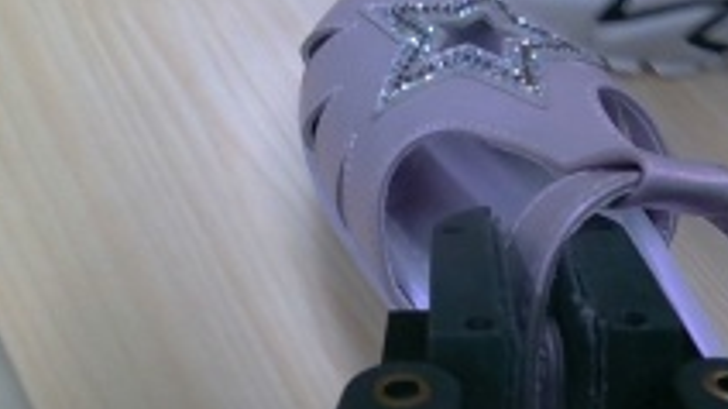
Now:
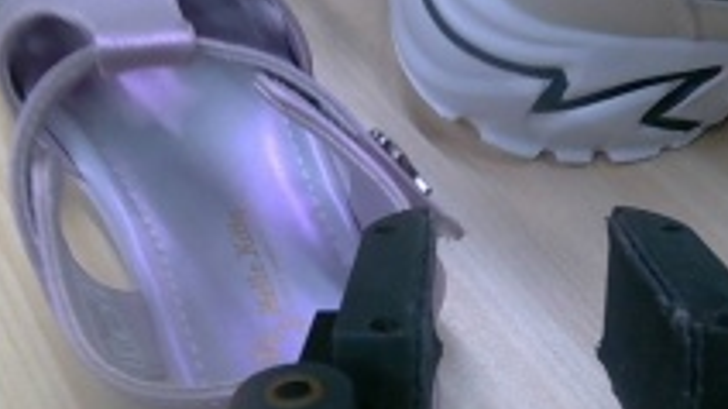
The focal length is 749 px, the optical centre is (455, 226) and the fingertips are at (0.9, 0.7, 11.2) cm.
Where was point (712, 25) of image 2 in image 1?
out of view
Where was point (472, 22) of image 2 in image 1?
out of view
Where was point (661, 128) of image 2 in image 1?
[700, 48]
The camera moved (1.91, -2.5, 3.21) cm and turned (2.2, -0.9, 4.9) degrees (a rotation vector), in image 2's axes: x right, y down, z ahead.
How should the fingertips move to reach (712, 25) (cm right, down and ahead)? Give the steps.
In image 1: out of view, so can't triangulate
Estimated depth ≈ 15.5 cm
Right of the camera = (x - centre x) × depth / focal length = (712 - 455) × 15.5 / 749 = 5.3 cm
Down from the camera = (y - centre y) × depth / focal length = (25 - 226) × 15.5 / 749 = -4.2 cm
Offset = (right, down, depth) - fingertips = (5.3, -4.2, 15.5) - (0.9, 0.7, 11.2) = (4.4, -4.9, 4.3) cm
Between the fingers? no
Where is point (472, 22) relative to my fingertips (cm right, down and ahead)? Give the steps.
In image 1: out of view, so can't triangulate
Estimated depth ≈ 16.6 cm
Right of the camera = (x - centre x) × depth / focal length = (472 - 455) × 16.6 / 749 = 0.4 cm
Down from the camera = (y - centre y) × depth / focal length = (22 - 226) × 16.6 / 749 = -4.5 cm
Offset = (right, down, depth) - fingertips = (0.4, -4.5, 16.6) - (0.9, 0.7, 11.2) = (-0.5, -5.2, 5.4) cm
Between the fingers? no
